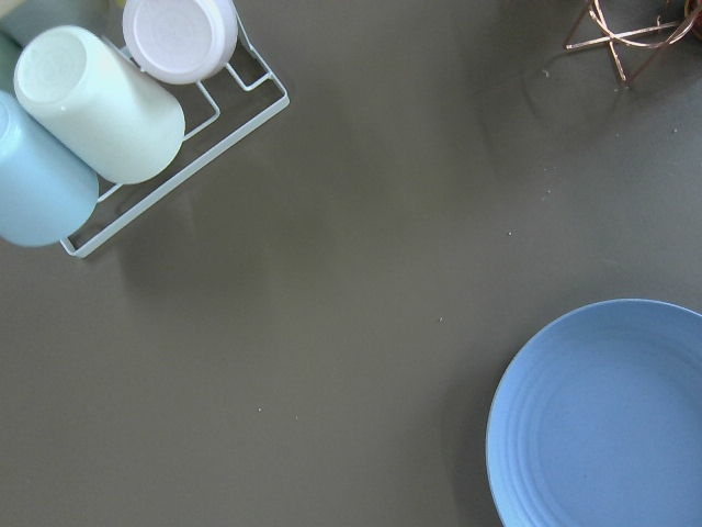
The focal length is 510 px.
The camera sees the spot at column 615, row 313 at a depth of 39 cm.
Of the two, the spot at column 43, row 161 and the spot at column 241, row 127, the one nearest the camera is the spot at column 43, row 161.
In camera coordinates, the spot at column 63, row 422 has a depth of 41 cm.
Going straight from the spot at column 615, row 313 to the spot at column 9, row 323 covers 49 cm.
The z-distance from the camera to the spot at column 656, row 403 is 39 cm.
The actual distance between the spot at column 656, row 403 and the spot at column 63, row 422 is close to 47 cm.
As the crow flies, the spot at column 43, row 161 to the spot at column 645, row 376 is 45 cm.
